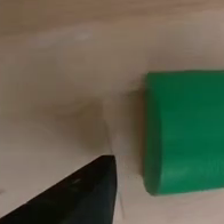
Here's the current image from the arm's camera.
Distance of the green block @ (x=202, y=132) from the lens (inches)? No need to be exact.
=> 4in
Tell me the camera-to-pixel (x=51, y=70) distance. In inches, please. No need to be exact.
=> 4in
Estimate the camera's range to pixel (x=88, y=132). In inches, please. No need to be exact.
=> 5in
